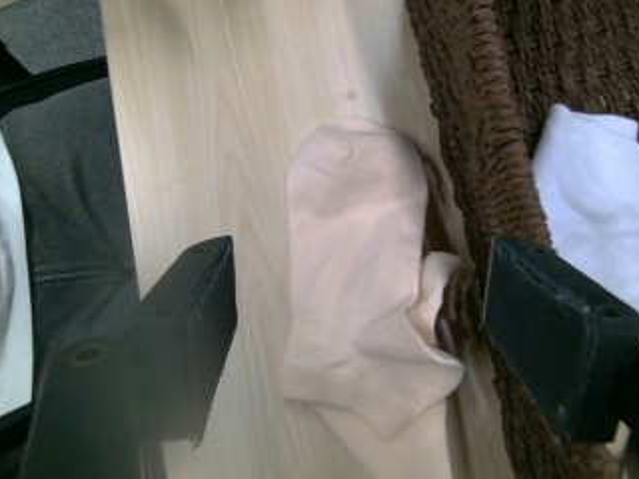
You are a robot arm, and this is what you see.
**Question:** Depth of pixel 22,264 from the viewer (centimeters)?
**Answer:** Estimated at 32.3 centimeters.

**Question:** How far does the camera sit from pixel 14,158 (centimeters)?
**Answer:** It's about 35.3 centimeters away.

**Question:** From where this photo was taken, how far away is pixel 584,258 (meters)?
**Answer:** Roughly 0.209 meters from the viewpoint.

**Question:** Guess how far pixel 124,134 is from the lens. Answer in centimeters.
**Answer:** About 27.5 centimeters.

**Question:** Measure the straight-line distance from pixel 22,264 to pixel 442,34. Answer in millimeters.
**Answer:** It's about 326 millimeters.

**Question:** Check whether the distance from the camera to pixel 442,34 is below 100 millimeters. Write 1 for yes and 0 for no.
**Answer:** 0

